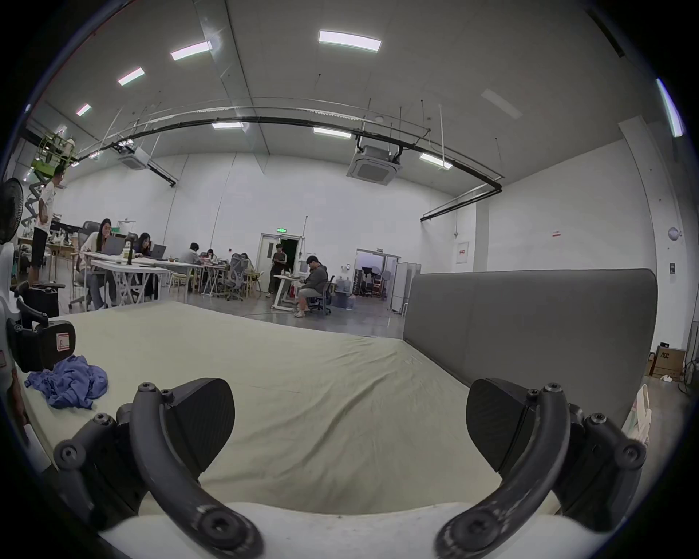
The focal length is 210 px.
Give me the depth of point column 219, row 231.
6.48 metres.
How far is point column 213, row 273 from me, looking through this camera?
4.69 metres.
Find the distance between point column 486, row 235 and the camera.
6.96 metres.
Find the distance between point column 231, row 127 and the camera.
4.58 metres.
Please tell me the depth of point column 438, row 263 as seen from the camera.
7.97 metres.
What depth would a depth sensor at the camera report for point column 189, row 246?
6.25 metres.
